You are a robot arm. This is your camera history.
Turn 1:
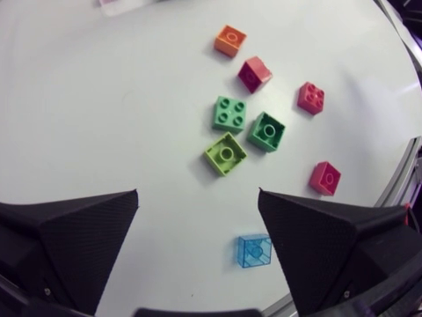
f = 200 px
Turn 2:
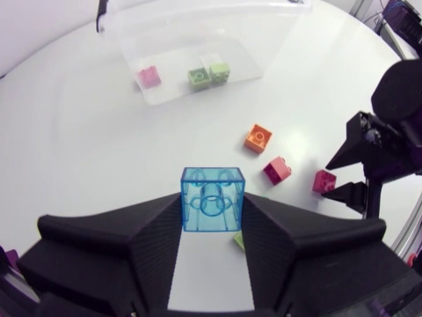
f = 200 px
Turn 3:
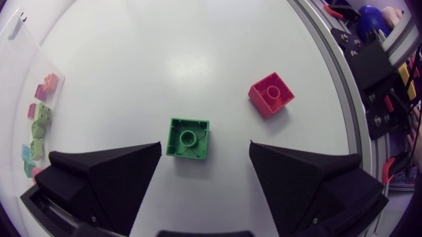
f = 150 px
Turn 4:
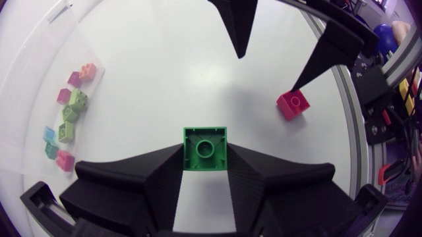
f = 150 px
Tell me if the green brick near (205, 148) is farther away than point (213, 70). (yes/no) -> no
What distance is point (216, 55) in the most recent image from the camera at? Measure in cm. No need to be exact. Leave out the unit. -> 23
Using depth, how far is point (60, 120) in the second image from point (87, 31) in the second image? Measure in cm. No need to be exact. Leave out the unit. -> 31
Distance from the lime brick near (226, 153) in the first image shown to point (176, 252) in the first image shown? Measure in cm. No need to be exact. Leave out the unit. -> 12
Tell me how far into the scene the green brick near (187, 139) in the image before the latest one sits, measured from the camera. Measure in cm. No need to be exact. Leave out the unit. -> 12
